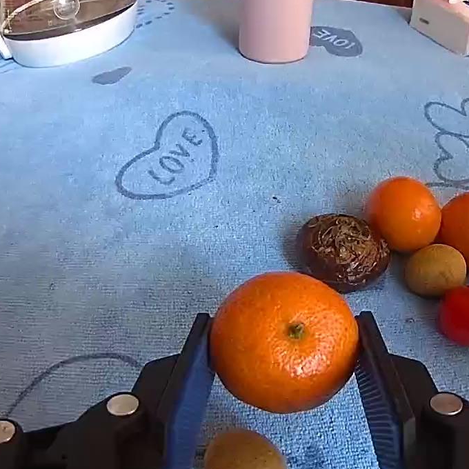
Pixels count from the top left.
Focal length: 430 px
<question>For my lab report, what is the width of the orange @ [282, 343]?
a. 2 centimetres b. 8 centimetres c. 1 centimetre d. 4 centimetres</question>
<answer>d</answer>
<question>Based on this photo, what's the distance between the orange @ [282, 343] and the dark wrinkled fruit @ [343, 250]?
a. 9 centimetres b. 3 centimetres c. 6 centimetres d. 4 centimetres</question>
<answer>a</answer>
